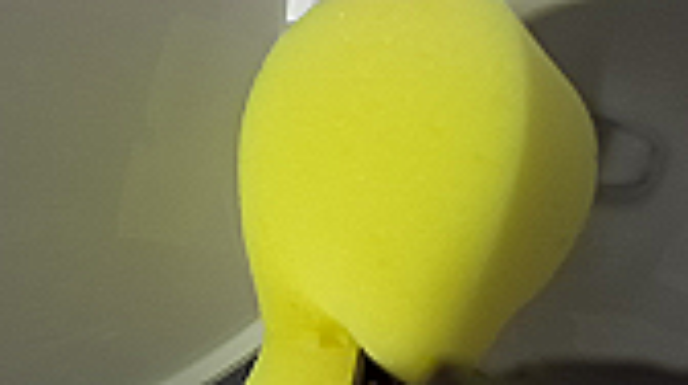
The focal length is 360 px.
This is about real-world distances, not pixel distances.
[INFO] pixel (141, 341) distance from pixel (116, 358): 17 millimeters
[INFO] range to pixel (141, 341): 236 millimeters
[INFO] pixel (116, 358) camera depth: 231 millimeters
